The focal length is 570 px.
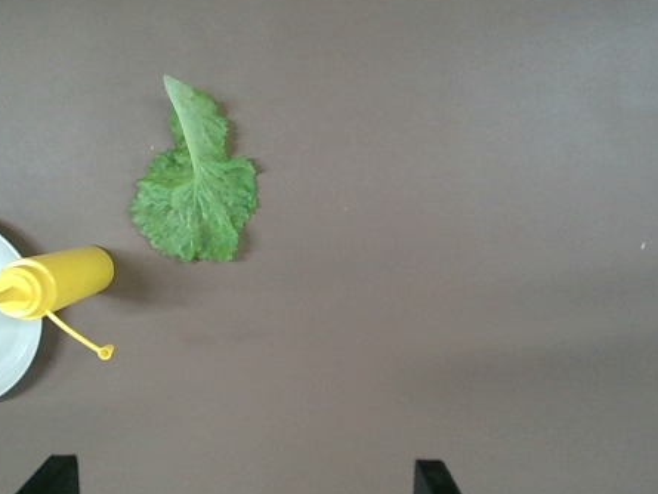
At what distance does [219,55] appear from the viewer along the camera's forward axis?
1.762 ft

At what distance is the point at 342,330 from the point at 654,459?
341 millimetres

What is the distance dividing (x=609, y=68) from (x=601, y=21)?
0.142 feet

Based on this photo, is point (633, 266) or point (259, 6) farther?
point (633, 266)

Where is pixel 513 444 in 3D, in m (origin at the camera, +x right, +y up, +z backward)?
(0.185, -0.199, -0.583)

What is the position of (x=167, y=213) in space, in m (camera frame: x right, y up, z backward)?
(-0.155, 0.032, -0.539)

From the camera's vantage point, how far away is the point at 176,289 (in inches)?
21.96

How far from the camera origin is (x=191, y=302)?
0.56 m

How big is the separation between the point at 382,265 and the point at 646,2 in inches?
13.29

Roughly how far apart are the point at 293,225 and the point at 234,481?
0.893 ft

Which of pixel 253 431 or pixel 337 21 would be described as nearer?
pixel 337 21

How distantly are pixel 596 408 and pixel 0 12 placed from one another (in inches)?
27.42

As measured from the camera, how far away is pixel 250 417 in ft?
1.88

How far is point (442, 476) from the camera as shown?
13.6 cm

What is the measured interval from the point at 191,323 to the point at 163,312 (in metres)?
0.03

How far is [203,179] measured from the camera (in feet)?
1.74

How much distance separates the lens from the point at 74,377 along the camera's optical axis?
0.56 m

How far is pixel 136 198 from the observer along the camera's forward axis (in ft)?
1.78

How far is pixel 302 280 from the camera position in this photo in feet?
1.84

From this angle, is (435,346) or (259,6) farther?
(435,346)

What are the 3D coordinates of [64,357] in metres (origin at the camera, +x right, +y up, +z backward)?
(-0.270, -0.113, -0.562)
